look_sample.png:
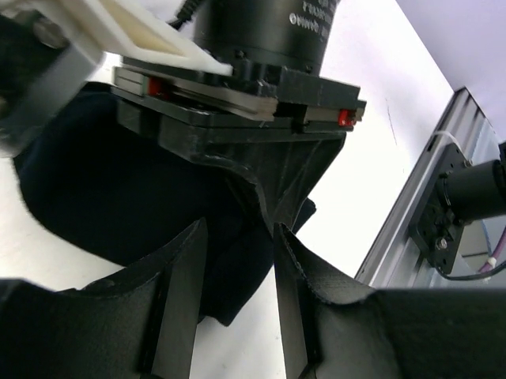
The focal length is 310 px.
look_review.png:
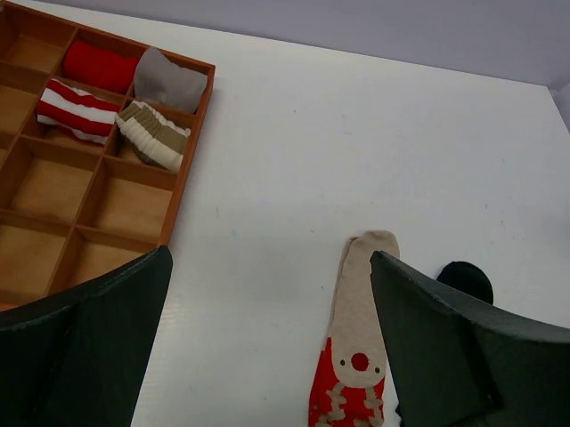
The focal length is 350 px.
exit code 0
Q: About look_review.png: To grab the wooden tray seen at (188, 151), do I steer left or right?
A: Left, no doubt.
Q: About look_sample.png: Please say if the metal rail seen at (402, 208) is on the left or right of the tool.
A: For the metal rail seen at (402, 208), it's right.
